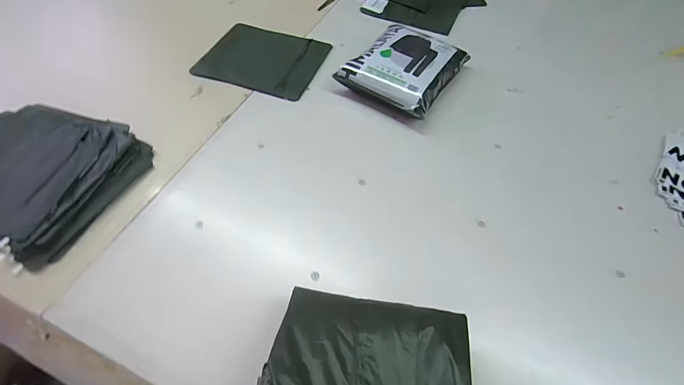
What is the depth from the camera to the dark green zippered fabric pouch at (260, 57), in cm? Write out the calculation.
Edges: (189, 72), (331, 45)
Actual span parallel to the image plane ≈ 40.8 cm
Apparent span = √((331 − 189)² + (72 − 45)²) = 145 px
Focal length ≈ 320 px
Distance = focal length × actual span ÷ apparent span = 320 × 40.8 ÷ 145 = 90.0 cm
